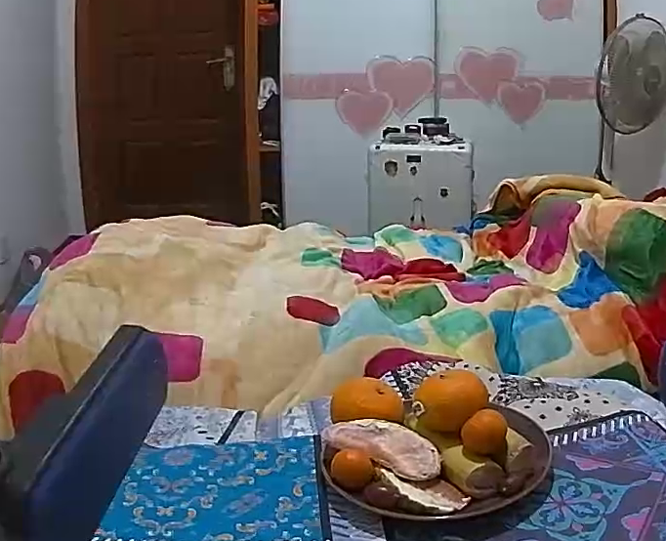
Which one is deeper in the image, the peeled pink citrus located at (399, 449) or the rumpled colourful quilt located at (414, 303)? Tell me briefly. The more distant is the rumpled colourful quilt.
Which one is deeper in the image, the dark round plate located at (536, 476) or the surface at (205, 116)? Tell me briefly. The more distant is the surface at (205, 116).
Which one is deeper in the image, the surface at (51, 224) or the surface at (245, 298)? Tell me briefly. The more distant is the surface at (51, 224).
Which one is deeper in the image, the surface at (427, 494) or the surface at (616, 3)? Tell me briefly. The more distant is the surface at (616, 3).
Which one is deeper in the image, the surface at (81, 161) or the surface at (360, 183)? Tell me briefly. The more distant is the surface at (81, 161).
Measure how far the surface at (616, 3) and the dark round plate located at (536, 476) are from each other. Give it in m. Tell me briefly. Approximately 2.40 metres.
